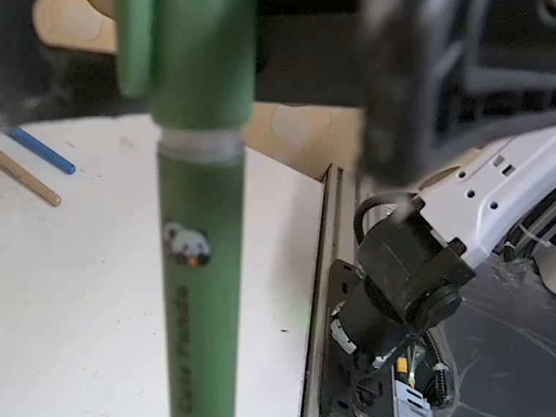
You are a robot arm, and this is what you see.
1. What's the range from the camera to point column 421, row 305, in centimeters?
43.3 centimeters
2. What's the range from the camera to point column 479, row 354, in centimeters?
59.2 centimeters
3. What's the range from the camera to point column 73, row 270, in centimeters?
42.0 centimeters
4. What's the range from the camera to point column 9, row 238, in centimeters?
41.1 centimeters
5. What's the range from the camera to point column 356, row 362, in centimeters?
48.0 centimeters
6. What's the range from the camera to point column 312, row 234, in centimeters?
62.0 centimeters
